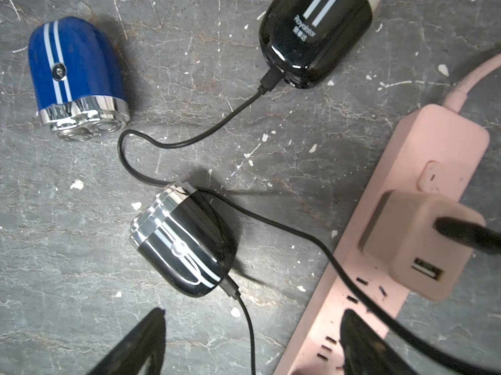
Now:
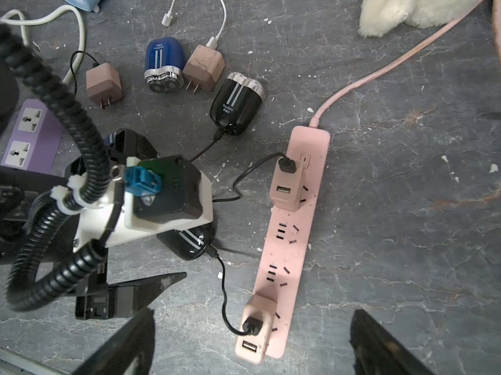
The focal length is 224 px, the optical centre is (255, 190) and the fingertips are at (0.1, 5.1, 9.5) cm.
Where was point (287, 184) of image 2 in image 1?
[439, 262]
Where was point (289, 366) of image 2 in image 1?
out of view
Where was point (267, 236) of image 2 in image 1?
[327, 284]
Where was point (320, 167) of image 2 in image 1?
[453, 198]
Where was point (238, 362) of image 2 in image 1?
out of view
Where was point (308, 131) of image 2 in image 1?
[455, 122]
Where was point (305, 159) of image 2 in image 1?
[433, 176]
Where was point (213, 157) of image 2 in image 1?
[249, 118]
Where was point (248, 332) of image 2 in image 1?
out of view
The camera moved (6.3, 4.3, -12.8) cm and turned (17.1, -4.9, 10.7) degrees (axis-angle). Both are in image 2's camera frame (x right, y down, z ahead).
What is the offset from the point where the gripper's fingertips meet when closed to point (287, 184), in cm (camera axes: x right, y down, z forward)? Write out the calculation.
Same point in image 1: (439, 262)
Lens distortion: small
Corrected for the turn = (439, 262) rotated by (-17.1, 4.9, -10.7) degrees = (523, 308)
Disparity in x = 523 - 287 = 236 px
Pixels from centre = 523 - 255 = 268 px
Depth = (focal length * move right - pixels from centre * move ahead) / disparity = (224 * 6.3 - 268 * (-12.8)) / 236 = (1411.2 - (-3430.4)) / 236 = 4841.6 / 236 = 20.5 cm
Right of the camera = (x - centre x) * depth / focal length = (287 - 255) * 20.5 / 224 = 2.9 cm
Down from the camera = (y - centre y) * depth / focal length = (184 - 190) * 20.5 / 224 = -0.5 cm
Offset = (right, down, depth) - fingertips = (2.9, -0.5, 20.5) - (0.1, 5.1, 9.5) = (2.8, -5.6, 11.0) cm
Would closing now pinch that exact spot? no
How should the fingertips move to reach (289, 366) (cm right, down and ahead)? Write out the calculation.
Same point in image 1: out of view, so can't triangulate
Estimated depth: about 24.4 cm
Right of the camera: about 3.7 cm
Down from the camera: about 17.9 cm
Offset = (right, down, depth) - fingertips = (3.7, 17.9, 24.4) - (0.1, 5.1, 9.5) = (3.6, 12.8, 14.9) cm
Would closing now pinch that exact spot? no
